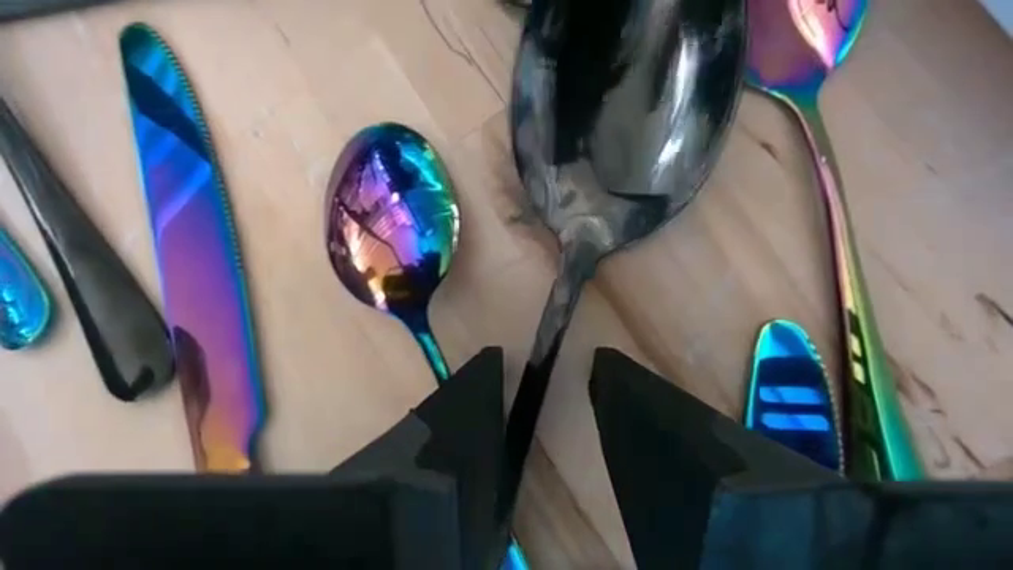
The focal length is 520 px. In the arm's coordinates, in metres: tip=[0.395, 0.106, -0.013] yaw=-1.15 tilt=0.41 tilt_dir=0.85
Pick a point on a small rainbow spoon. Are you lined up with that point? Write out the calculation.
Small rainbow spoon: pixel (393, 214)
Going straight down, the gripper lands at: (552, 370)
Offset right in the picture ≈ -0.030 m
Offset up in the picture ≈ 0.032 m
Picture right, in the arm's axes = (cos(yaw), sin(yaw)) = (cos(-1.15), sin(-1.15)) = (0.408, -0.913)
Picture up, in the arm's axes = (-sin(yaw), cos(yaw)) = (0.913, 0.408)
Move = offset right · picture right + offset up · picture up = -0.030 · (0.408, -0.913) + 0.032 · (0.913, 0.408) = (0.017, 0.040) m
Target = tip + move = (0.395, 0.106) + (0.017, 0.040) = (0.412, 0.146) m
Distance to move = √(0.017² + 0.040²) = 0.043 m
Lined up (within 0.02 m)? 0.043 ≥ 0.02, so no
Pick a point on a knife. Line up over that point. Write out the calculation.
Knife: pixel (182, 238)
Going straight down, the gripper lands at: (552, 370)
Offset right in the picture ≈ -0.084 m
Offset up in the picture ≈ 0.029 m
Picture right, in the arm's axes = (cos(yaw), sin(yaw)) = (cos(-1.15), sin(-1.15)) = (0.408, -0.913)
Picture up, in the arm's axes = (-sin(yaw), cos(yaw)) = (0.913, 0.408)
Move = offset right · picture right + offset up · picture up = -0.084 · (0.408, -0.913) + 0.029 · (0.913, 0.408) = (-0.008, 0.089) m
Target = tip + move = (0.395, 0.106) + (-0.008, 0.089) = (0.387, 0.195) m
Distance to move = √((-0.008)² + 0.089²) = 0.089 m
Lined up before the move (within 0.02 m)? 0.089 ≥ 0.02, so no
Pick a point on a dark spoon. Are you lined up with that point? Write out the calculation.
Dark spoon: pixel (633, 111)
Going straight down, the gripper lands at: (552, 370)
Offset right in the picture ≈ 0.016 m
Offset up in the picture ≈ 0.049 m
Picture right, in the arm's axes = (cos(yaw), sin(yaw)) = (cos(-1.15), sin(-1.15)) = (0.408, -0.913)
Picture up, in the arm's axes = (-sin(yaw), cos(yaw)) = (0.913, 0.408)
Move = offset right · picture right + offset up · picture up = 0.016 · (0.408, -0.913) + 0.049 · (0.913, 0.408) = (0.051, 0.005) m
Target = tip + move = (0.395, 0.106) + (0.051, 0.005) = (0.446, 0.111) m
Distance to move = √(0.051² + 0.005²) = 0.051 m
Lined up (within 0.02 m)? 0.051 ≥ 0.02, so no
